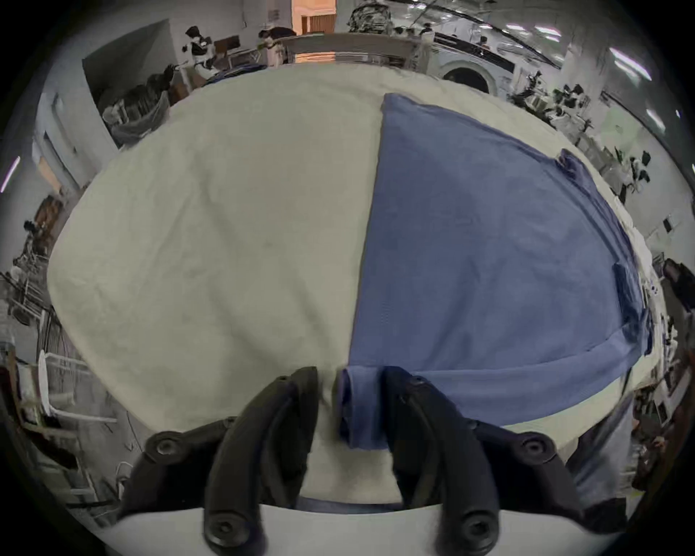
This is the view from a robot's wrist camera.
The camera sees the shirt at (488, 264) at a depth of 7in.
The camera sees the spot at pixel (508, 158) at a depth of 9in.
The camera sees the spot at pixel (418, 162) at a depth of 8in.
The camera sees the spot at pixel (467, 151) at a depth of 8in.
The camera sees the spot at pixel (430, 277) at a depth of 7in.
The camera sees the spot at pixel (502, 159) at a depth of 8in.
